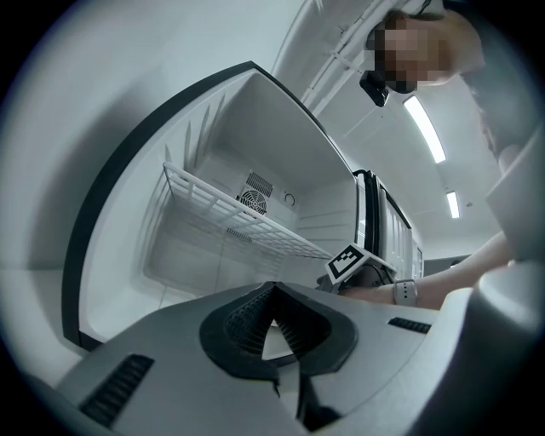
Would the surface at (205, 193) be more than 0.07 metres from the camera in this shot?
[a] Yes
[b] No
[a] Yes
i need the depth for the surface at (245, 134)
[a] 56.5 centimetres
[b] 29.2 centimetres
[b] 29.2 centimetres
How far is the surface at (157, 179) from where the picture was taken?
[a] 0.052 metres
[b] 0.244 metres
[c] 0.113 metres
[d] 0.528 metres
[c] 0.113 metres
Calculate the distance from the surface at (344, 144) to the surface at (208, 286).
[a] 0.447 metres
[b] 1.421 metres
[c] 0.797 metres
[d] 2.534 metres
[d] 2.534 metres
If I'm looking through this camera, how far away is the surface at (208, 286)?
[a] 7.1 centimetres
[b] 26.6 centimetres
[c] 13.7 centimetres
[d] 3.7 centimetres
[b] 26.6 centimetres
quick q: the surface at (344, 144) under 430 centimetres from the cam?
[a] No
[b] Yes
[b] Yes
